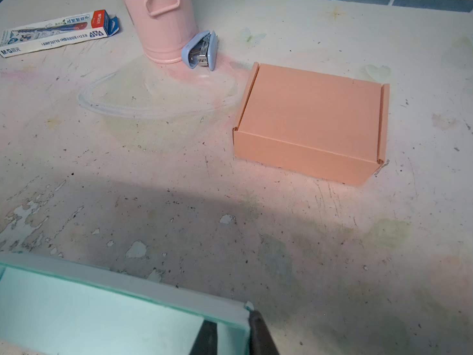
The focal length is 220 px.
The side of the gripper that the orange box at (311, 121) is on is the right.
The orange box has a depth from the camera of 9in.
Ignoring sideways offset, the pink bucket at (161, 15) is ahead of the fingertips along the approach axis by 12in.
Pointing the fingers straight at the pink bucket calls for a shift of 3in left and 6in up.
